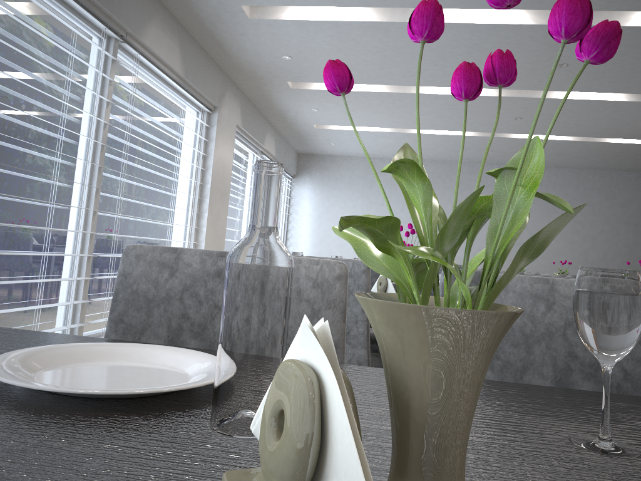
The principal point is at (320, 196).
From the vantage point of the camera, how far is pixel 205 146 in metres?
5.34

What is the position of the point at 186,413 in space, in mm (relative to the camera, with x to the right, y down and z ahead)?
(-104, 169, 432)

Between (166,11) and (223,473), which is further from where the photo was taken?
(166,11)

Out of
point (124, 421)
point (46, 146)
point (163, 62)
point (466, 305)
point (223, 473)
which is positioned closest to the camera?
point (466, 305)

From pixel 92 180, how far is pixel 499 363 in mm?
3191

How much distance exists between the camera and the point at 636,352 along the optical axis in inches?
30.4

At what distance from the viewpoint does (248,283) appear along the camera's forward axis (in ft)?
1.30

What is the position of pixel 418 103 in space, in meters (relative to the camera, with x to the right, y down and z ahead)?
(0.05, -0.05, 0.29)

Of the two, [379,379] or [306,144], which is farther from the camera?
[306,144]

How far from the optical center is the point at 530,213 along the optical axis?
354 inches

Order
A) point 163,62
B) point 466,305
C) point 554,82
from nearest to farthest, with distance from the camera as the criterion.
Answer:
1. point 466,305
2. point 163,62
3. point 554,82

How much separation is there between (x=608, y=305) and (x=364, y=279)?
1.06m

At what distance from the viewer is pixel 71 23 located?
3.24 metres

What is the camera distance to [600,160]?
8218mm

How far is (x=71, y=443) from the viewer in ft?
1.15

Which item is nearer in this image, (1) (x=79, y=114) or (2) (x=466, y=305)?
(2) (x=466, y=305)

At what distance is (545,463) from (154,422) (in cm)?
28

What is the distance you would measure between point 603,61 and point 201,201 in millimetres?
5180

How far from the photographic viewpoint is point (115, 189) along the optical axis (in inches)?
152

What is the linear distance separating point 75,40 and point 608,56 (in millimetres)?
3529

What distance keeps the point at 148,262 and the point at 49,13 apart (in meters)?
2.56

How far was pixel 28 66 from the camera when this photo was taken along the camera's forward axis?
9.53 feet

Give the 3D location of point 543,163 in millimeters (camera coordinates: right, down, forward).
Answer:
(104, -16, 257)
